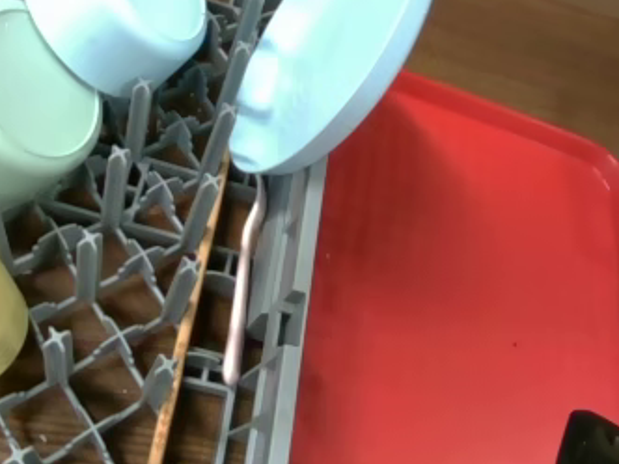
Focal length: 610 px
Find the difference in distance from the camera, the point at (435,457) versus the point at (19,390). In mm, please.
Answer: 76 millimetres
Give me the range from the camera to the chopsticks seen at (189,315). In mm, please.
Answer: 355 millimetres
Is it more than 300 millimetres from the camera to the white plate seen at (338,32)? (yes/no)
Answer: Yes
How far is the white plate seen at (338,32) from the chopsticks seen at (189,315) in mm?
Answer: 205 millimetres
